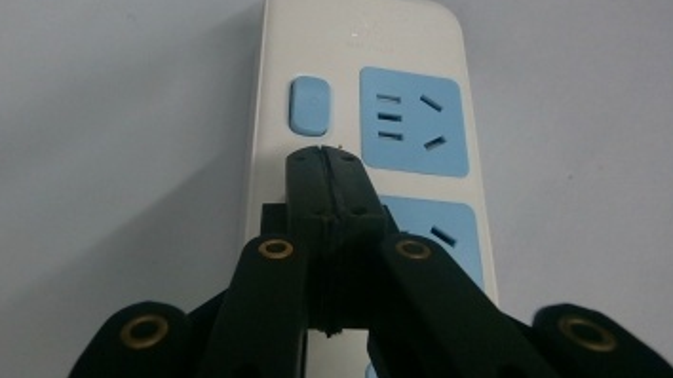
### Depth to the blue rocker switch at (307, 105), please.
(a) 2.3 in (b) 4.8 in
b

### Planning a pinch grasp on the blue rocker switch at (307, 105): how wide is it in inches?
0.5 in.

